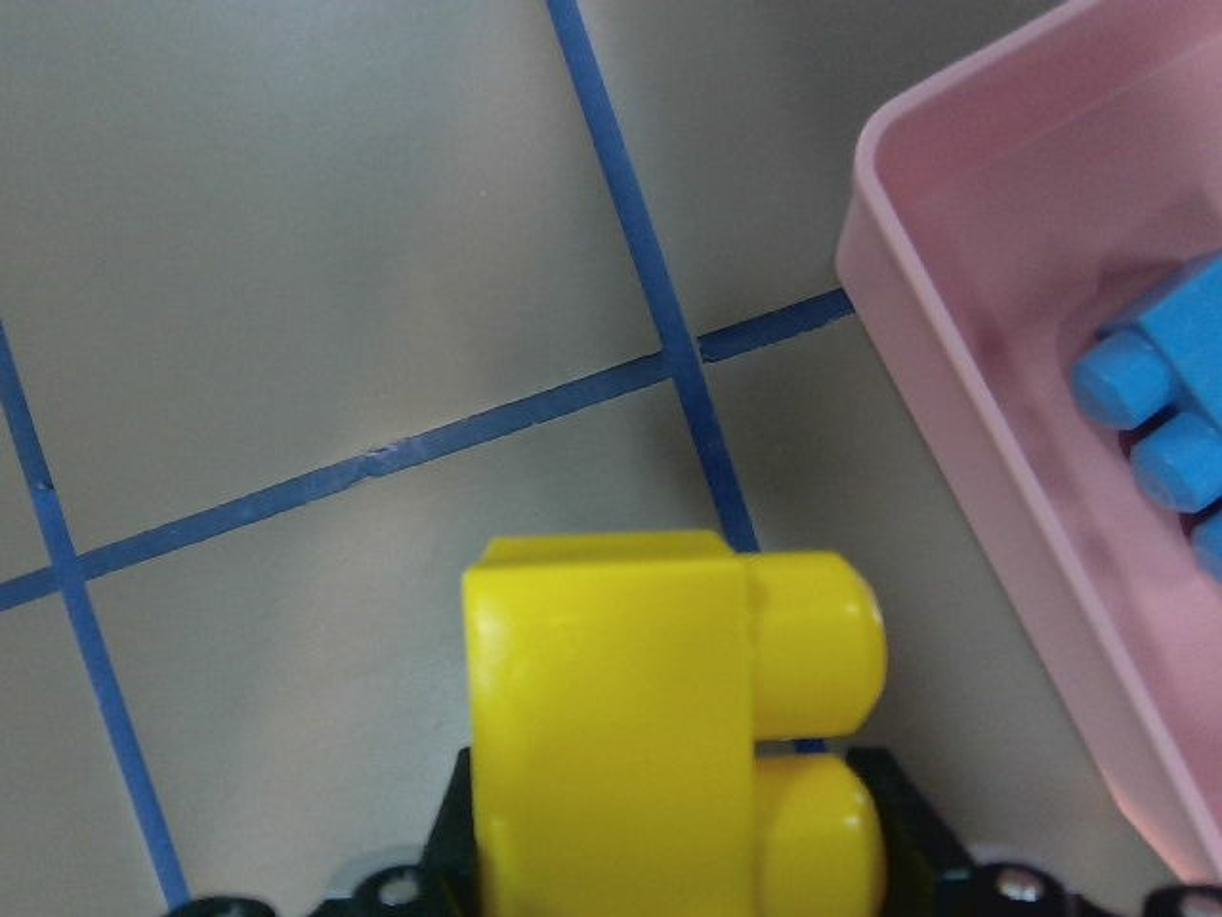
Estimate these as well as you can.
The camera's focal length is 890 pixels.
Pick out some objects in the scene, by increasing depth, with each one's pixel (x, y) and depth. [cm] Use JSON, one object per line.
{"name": "blue toy block", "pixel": [1163, 354], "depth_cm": 25.9}
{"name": "pink plastic bin", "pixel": [1014, 199], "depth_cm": 29.1}

